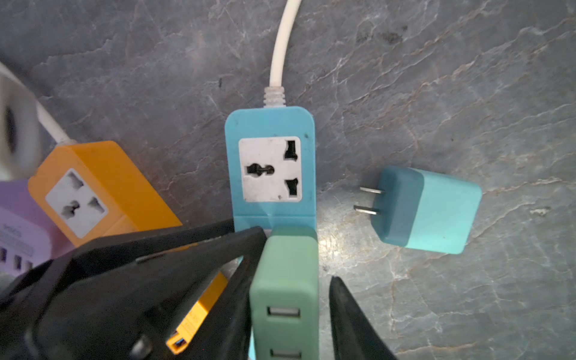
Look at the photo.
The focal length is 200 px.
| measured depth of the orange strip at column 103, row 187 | 13 centimeters |
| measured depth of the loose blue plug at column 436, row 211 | 11 centimeters |
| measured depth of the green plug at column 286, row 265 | 8 centimeters |
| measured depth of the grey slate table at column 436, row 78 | 12 centimeters |
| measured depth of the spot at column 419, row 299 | 15 centimeters |
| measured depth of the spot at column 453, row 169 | 13 centimeters |
